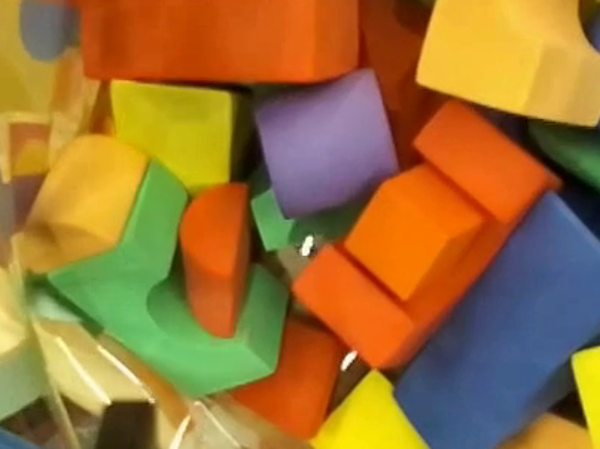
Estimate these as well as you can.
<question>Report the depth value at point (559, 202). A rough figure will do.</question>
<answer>Roughly 308 mm.</answer>
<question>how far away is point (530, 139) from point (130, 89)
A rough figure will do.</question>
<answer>Close to 122 mm.</answer>
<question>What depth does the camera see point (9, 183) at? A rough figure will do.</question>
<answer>I'd say 330 mm.</answer>
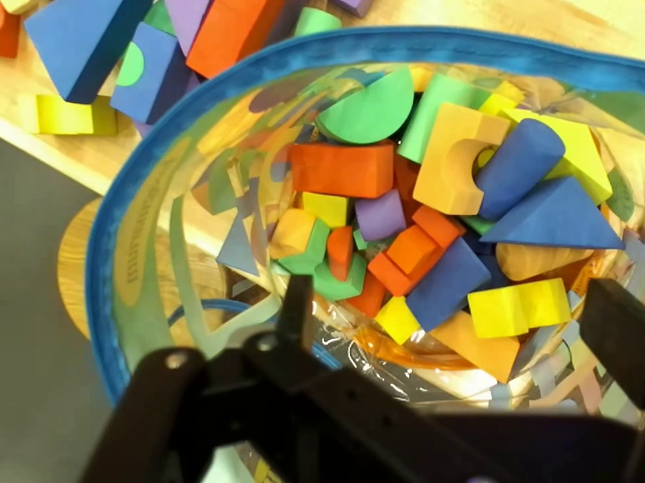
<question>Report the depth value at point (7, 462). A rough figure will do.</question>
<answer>Roughly 1999 mm.</answer>
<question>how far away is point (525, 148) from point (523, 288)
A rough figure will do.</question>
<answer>Close to 117 mm.</answer>
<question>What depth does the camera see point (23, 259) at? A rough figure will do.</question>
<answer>I'd say 1802 mm.</answer>
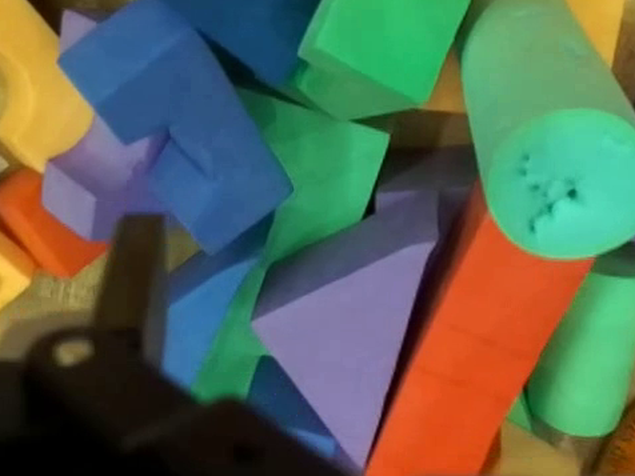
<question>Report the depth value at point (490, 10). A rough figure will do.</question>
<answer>Roughly 282 mm.</answer>
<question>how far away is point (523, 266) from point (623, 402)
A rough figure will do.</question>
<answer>Close to 107 mm.</answer>
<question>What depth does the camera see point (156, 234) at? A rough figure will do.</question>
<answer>I'd say 145 mm.</answer>
